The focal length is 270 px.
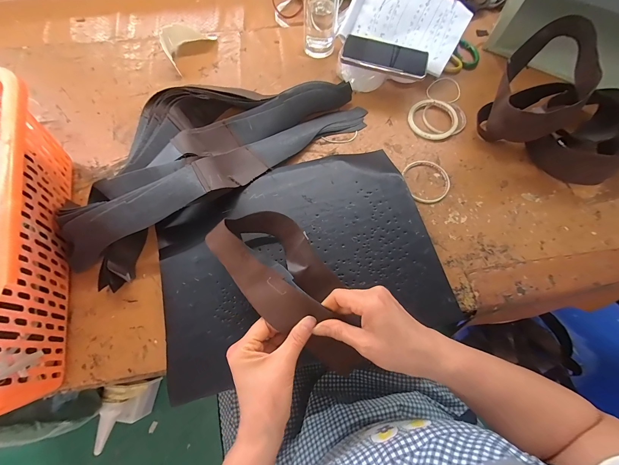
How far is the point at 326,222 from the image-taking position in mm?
433

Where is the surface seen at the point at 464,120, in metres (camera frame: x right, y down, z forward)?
(0.305, -0.220, 0.533)

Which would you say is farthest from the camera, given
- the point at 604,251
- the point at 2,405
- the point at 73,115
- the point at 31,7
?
the point at 31,7

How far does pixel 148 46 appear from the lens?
60.0 cm

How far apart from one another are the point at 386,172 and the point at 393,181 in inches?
0.89

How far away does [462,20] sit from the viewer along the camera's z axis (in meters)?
0.52

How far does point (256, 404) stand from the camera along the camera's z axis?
0.843ft

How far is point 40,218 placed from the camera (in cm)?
35.5

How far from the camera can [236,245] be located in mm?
354

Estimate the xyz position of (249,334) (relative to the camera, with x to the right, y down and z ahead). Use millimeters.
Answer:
(-65, 110, 291)

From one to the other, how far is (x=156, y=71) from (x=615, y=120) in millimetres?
892

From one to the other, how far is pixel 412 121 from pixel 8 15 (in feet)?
3.20

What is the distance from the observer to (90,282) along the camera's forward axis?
0.41 metres

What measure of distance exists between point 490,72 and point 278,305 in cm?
66.0

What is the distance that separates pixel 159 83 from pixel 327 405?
2.227 ft

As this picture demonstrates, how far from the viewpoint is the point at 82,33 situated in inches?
25.13

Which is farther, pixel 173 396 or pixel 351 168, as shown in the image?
pixel 351 168

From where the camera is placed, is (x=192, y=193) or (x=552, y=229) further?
(x=552, y=229)

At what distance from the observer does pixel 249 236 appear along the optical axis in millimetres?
410

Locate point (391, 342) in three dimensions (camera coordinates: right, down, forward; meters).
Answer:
(0.078, 0.105, 0.259)

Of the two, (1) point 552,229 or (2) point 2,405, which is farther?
(1) point 552,229

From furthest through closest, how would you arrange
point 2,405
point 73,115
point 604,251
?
point 73,115 > point 604,251 > point 2,405

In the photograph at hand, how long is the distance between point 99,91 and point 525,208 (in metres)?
0.84
